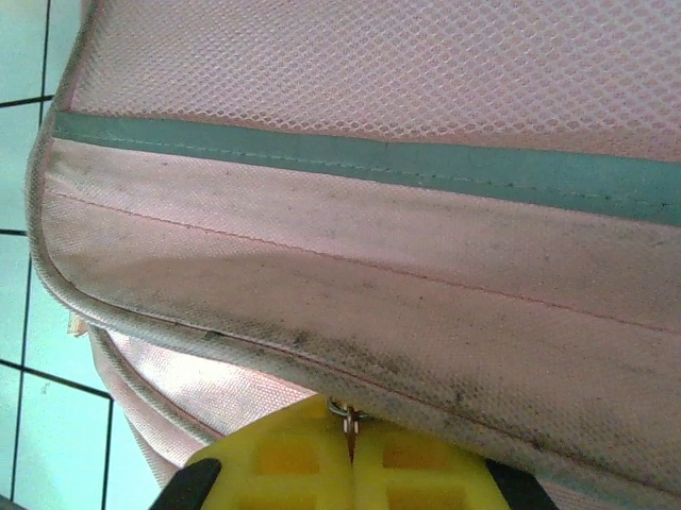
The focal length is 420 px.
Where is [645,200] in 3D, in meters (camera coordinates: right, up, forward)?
(0.051, 0.010, 0.069)

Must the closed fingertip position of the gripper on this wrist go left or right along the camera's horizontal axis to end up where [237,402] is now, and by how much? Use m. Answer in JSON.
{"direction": "left", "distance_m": 0.031}

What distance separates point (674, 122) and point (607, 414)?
0.05 meters

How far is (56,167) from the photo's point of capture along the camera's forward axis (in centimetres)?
12.5

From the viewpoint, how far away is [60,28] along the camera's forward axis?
0.30 meters

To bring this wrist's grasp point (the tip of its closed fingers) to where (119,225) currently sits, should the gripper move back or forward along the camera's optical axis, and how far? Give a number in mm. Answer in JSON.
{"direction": "forward", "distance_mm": 25}

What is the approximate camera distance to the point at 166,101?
119 millimetres

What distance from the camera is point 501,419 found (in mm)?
66

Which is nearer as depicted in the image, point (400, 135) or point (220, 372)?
point (400, 135)

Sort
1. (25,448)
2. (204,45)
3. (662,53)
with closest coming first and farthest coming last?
1. (662,53)
2. (204,45)
3. (25,448)

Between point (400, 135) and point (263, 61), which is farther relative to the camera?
point (263, 61)

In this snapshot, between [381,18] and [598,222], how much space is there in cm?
6.3

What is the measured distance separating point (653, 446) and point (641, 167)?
0.145ft

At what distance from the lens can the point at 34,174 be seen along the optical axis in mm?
127

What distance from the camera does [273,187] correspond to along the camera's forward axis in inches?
3.92

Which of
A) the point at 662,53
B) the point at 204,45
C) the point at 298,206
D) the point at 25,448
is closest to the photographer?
the point at 662,53

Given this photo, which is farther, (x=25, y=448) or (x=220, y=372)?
(x=25, y=448)

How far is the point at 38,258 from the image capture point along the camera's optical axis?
118 millimetres

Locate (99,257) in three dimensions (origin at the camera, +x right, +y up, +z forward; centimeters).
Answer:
(-6.6, 0.0, 11.5)

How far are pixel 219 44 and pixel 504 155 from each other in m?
0.08

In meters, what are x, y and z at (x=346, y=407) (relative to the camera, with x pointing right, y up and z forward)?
(0.001, -0.027, 0.078)

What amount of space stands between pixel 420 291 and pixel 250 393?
6.1cm

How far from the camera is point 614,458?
0.199ft

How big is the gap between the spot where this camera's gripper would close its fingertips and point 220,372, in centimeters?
4.8

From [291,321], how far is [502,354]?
40mm

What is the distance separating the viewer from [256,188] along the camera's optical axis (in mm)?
102

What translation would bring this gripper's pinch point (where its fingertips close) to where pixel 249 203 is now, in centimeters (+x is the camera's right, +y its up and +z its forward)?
(-2.4, 4.8, 0.9)
